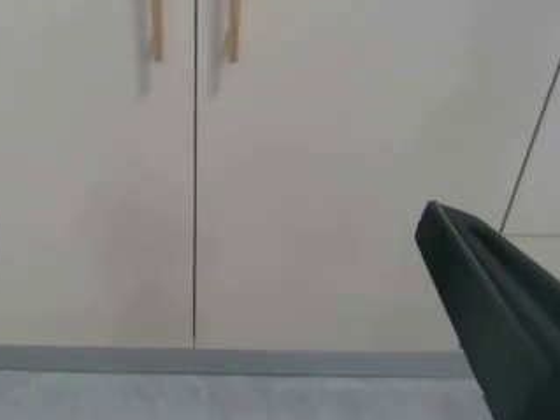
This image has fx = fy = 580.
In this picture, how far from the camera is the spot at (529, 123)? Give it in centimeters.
approx. 74.3 cm

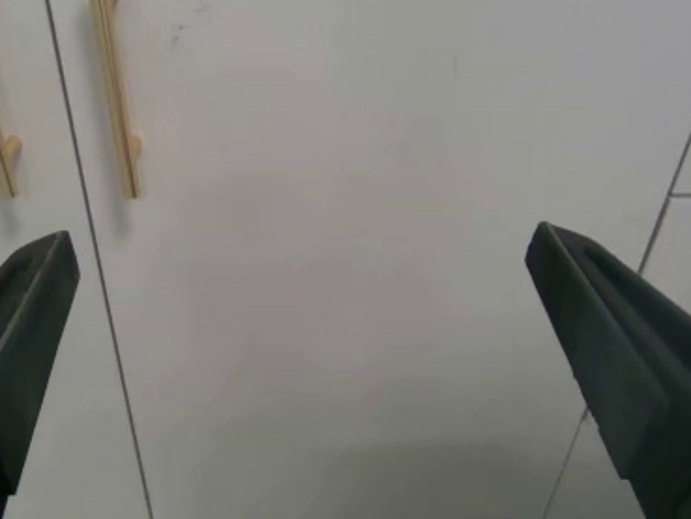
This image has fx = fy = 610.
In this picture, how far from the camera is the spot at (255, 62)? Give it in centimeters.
approx. 35.4 cm

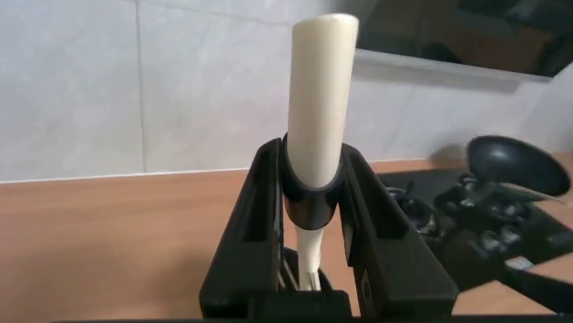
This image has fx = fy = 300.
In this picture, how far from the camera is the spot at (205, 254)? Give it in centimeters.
approx. 55.0 cm

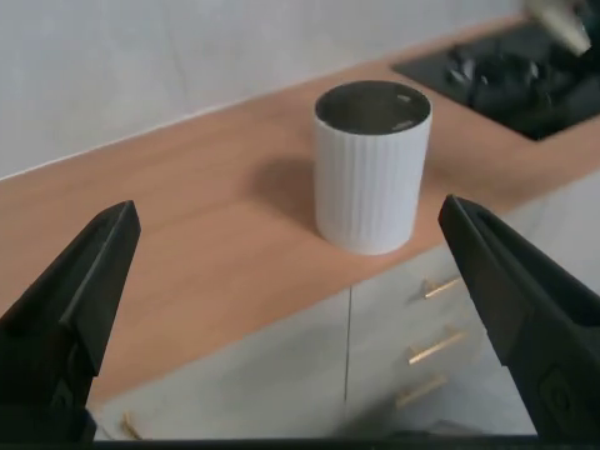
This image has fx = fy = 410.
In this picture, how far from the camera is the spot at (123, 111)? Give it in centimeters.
approx. 82.3 cm

